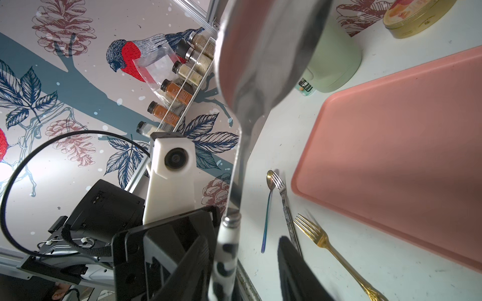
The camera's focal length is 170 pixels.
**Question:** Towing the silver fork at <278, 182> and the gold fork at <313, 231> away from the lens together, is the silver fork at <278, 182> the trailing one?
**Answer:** no

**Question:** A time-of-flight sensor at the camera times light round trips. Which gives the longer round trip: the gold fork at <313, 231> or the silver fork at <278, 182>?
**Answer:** the silver fork

